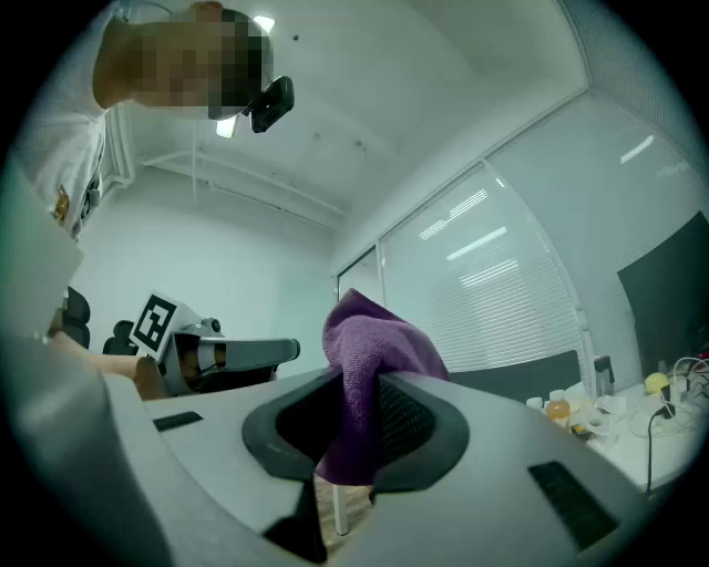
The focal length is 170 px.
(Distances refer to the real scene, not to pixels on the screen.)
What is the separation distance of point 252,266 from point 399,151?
263.4 centimetres

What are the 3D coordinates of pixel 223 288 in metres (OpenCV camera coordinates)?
(-1.599, 0.056, 1.679)

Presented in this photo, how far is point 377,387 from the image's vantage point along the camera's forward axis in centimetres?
9.1

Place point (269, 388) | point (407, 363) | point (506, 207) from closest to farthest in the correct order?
1. point (269, 388)
2. point (407, 363)
3. point (506, 207)

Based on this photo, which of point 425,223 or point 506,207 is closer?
point 506,207

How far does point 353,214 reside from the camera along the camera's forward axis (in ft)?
8.586

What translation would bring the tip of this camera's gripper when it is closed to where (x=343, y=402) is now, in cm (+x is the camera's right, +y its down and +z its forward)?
(-0.1, 1.9, -1.8)

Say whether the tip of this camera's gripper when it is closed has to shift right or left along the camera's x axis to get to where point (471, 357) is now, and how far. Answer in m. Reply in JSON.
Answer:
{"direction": "right", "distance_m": 0.646}

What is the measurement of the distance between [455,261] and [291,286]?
1939 millimetres

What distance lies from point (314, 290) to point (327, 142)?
7.168 feet

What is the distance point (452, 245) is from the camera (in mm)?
1109

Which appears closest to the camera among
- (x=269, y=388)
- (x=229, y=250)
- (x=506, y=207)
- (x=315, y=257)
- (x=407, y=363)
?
(x=269, y=388)

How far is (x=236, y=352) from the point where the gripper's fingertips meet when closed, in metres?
0.110

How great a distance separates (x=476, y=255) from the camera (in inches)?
36.82

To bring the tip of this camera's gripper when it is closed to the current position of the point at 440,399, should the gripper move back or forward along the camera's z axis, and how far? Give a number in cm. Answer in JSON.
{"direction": "back", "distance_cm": 5.1}

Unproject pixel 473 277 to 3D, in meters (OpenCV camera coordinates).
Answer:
(0.723, -0.040, 0.921)

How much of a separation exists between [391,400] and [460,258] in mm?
1198

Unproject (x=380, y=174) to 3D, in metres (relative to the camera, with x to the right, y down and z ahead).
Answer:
(0.349, -1.669, 2.270)

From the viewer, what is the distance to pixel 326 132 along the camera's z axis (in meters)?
1.844

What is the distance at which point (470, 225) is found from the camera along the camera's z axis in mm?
1019

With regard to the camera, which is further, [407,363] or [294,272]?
[294,272]

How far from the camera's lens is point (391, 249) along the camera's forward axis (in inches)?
66.39

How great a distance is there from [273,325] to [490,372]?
2.061m

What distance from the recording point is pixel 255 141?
177.7 centimetres

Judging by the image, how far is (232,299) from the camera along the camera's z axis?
1.694 meters

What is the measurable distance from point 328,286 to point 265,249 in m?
1.063
